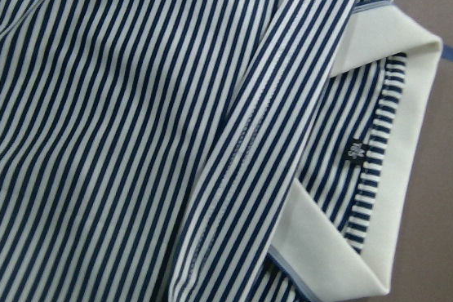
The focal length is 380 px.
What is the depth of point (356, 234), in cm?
21.6
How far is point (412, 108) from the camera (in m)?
0.231
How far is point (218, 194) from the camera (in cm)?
21.1
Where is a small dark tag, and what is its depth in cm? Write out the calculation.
Position in the image: (355, 152)
Endpoints: (351, 161), (361, 140)
Size in the image = √((361 - 351)² + (161 - 140)²) = 23 px
Actual size ≈ 1.4 cm
Depth = focal length · actual size / size in the image = 380 · 1.4 / 23 = 23.1 cm
